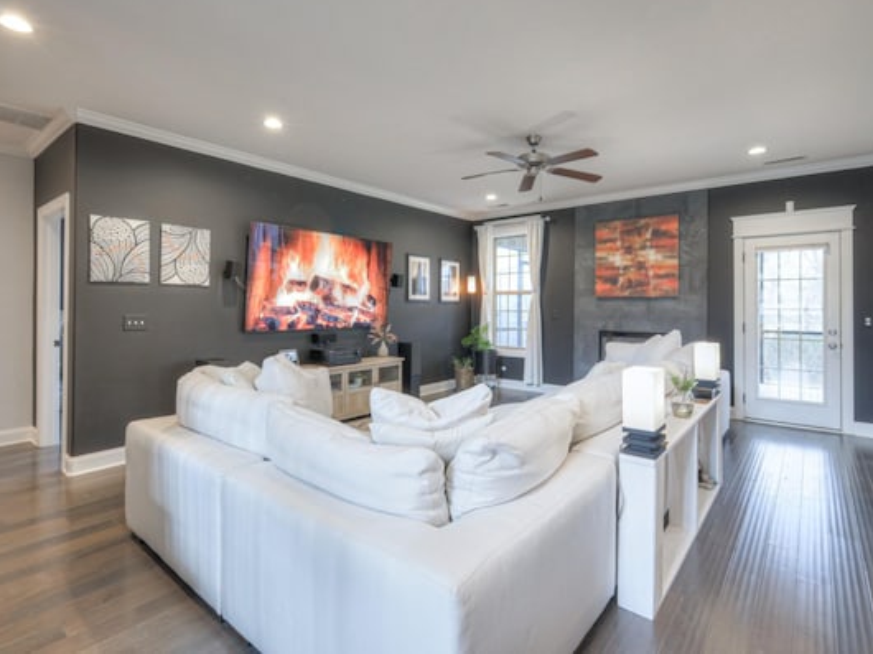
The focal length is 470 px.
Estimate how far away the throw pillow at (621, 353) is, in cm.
459.4
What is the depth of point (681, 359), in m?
3.653
